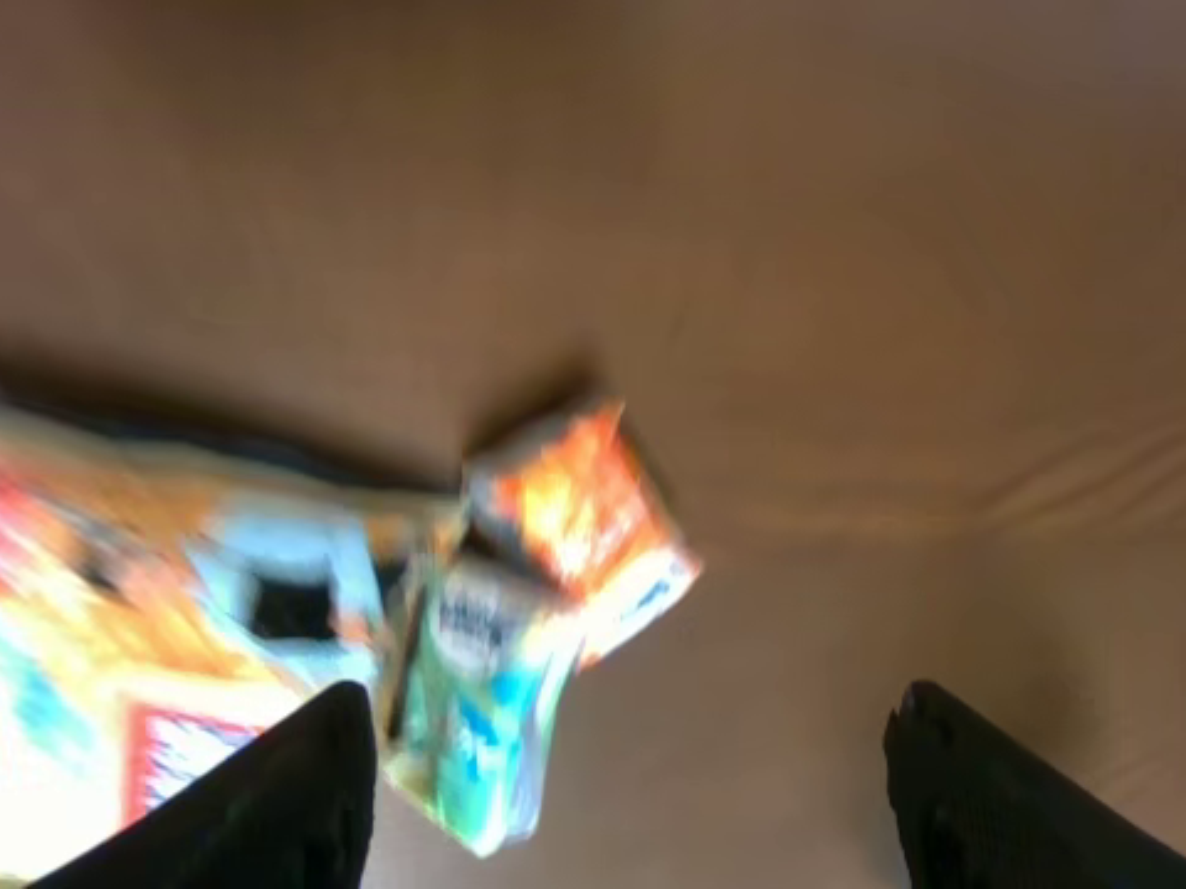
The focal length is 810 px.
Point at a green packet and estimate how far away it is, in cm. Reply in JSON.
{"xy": [497, 650], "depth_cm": 22.6}
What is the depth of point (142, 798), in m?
0.197
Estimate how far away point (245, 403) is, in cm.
22.7
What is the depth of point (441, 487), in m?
0.258
